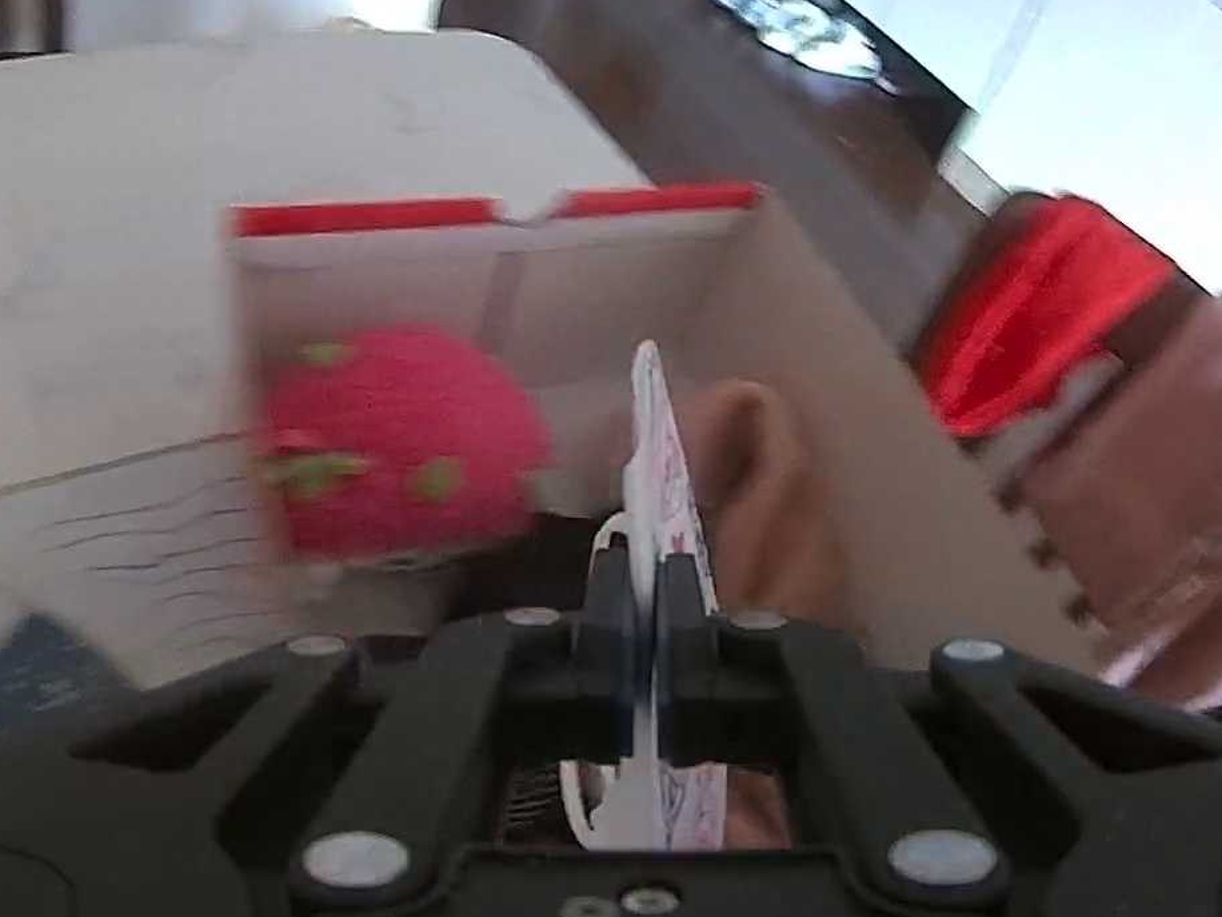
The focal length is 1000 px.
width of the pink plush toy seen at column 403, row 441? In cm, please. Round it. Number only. 9
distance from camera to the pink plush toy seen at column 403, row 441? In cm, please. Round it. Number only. 28
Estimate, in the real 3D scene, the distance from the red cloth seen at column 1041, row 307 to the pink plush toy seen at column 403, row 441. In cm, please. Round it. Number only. 50
